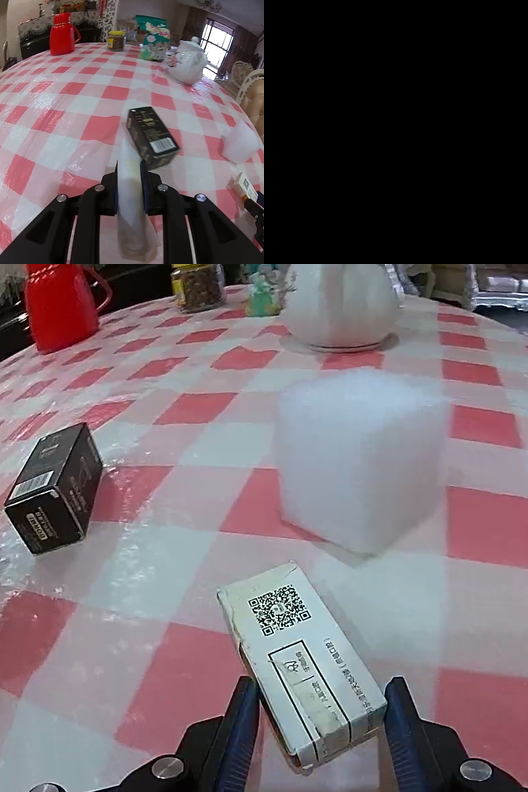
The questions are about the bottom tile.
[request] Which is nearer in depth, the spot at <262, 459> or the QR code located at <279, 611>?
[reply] QR code located at <279, 611>
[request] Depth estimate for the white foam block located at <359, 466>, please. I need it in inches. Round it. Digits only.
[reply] 6
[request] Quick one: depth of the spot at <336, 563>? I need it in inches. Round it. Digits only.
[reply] 7
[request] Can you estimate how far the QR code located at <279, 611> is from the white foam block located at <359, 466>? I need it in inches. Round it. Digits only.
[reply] 2
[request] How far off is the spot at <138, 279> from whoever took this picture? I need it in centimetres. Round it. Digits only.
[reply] 208
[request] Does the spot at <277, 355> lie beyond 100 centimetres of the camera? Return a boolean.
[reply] false
